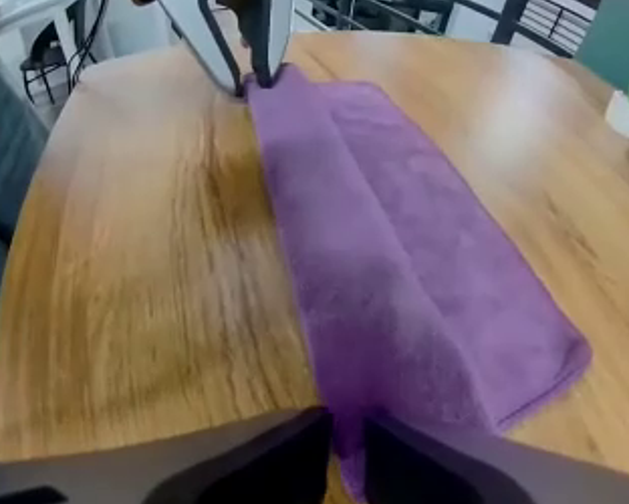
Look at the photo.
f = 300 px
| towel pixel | [398, 257] |
